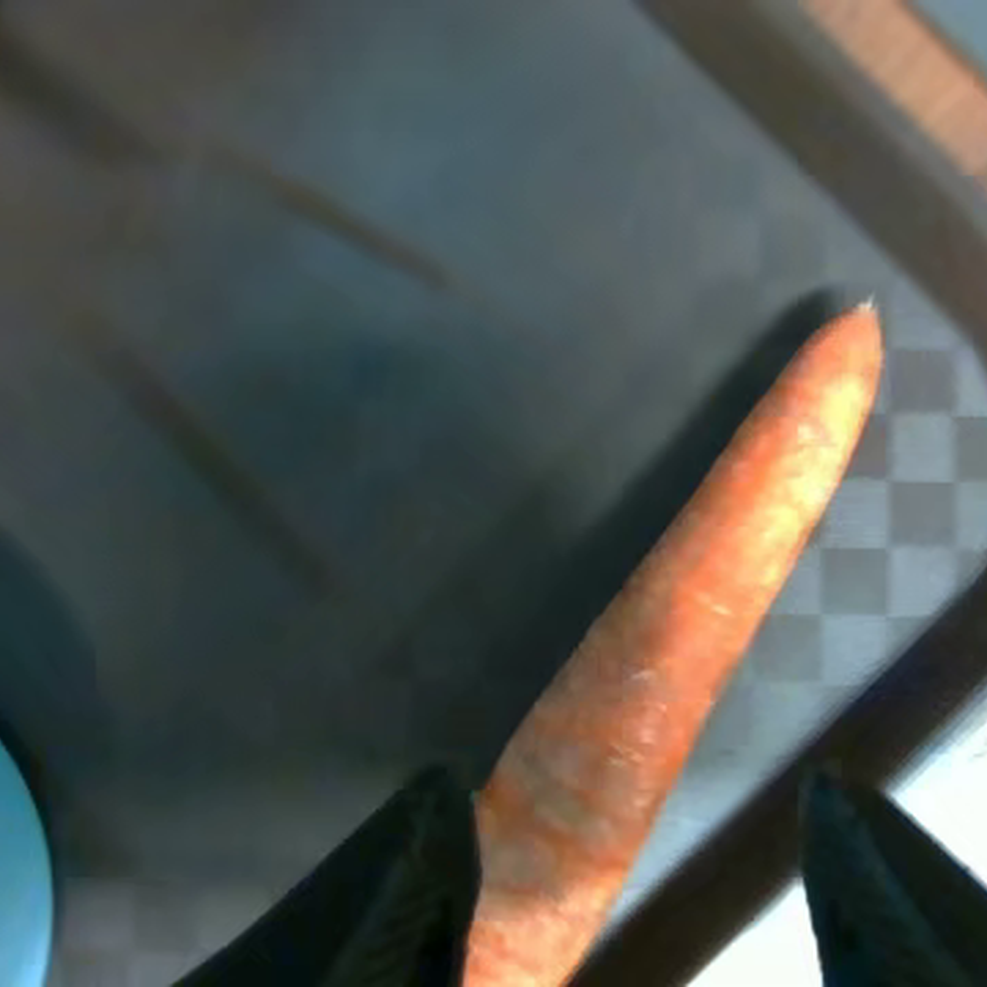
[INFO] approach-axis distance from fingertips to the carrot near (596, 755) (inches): 1.4
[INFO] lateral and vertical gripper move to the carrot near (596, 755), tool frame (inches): 0.2 left, then 0.9 down
